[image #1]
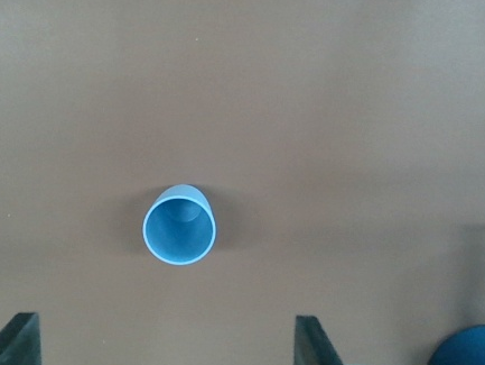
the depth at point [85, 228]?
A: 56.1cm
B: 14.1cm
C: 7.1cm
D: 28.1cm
A
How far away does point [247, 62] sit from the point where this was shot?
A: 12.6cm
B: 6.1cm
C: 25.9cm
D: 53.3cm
D
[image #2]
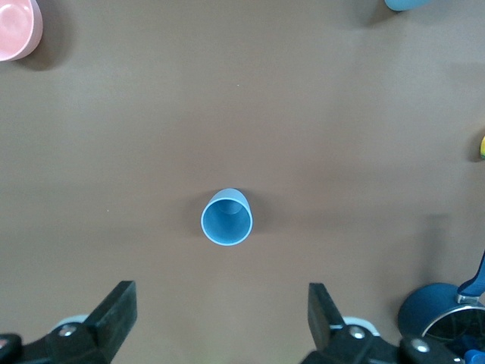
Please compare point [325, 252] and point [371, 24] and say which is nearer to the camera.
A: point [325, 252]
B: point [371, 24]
B
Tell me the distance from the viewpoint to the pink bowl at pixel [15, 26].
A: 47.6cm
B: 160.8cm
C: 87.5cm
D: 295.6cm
A
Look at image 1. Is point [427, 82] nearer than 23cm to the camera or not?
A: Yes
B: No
B
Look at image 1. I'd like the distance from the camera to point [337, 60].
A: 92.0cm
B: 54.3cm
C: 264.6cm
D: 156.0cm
B
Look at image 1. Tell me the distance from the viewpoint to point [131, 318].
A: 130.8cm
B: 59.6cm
B
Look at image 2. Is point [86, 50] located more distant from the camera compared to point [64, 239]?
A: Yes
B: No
B
